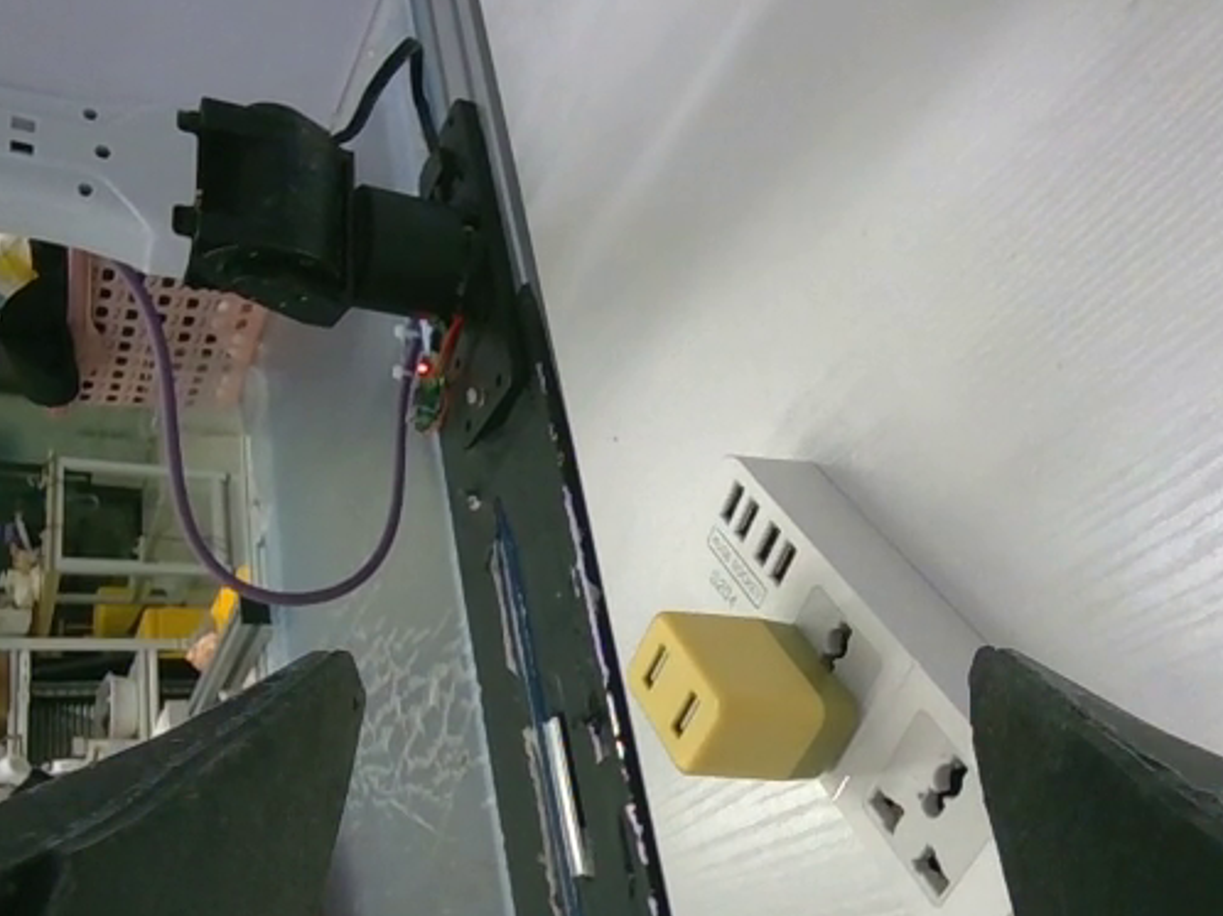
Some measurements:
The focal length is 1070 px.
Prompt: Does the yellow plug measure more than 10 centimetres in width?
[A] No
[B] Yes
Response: A

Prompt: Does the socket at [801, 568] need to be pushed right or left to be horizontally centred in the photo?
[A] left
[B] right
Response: A

